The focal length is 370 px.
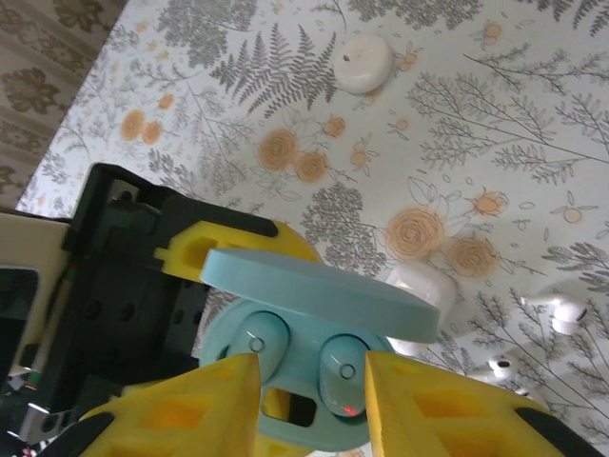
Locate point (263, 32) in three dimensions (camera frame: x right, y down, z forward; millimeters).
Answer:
(-46, -202, 382)

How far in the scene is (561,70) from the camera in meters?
0.25

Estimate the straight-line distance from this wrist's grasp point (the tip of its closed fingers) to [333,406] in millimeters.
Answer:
14

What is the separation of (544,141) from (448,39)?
11.2 centimetres

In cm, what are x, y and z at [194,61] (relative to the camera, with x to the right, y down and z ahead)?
(-12.8, -19.0, 42.0)

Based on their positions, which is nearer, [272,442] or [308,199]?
[272,442]

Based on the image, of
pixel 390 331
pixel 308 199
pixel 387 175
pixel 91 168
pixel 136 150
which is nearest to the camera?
pixel 390 331

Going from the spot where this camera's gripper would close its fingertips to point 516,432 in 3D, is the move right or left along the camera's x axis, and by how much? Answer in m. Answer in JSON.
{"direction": "right", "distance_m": 0.031}

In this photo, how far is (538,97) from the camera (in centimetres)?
25.3

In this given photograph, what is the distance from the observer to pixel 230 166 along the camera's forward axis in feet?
1.19

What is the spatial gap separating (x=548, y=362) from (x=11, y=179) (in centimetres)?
71.4

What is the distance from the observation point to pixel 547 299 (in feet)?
0.73

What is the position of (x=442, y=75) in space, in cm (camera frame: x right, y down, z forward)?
(10.5, -11.8, 28.7)

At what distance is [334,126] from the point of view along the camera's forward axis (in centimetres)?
32.0

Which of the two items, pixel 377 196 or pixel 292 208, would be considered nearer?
pixel 377 196

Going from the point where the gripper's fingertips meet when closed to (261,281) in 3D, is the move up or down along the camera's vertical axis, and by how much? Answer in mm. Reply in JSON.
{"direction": "up", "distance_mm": 25}

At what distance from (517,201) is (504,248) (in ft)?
0.11

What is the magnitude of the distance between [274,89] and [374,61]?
0.11 metres

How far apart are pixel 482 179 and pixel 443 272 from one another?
0.232ft

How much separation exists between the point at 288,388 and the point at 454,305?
18.0cm

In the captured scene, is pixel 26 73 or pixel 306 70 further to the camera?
pixel 26 73

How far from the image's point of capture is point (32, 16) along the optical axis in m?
0.51

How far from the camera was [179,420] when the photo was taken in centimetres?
7.4

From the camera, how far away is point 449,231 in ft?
0.85

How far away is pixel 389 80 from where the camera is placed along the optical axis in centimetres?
30.6

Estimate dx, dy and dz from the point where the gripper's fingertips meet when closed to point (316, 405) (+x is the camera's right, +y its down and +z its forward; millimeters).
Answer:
(1, 14, 11)

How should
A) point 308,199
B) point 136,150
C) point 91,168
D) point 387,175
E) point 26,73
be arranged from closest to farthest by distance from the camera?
1. point 91,168
2. point 387,175
3. point 308,199
4. point 136,150
5. point 26,73
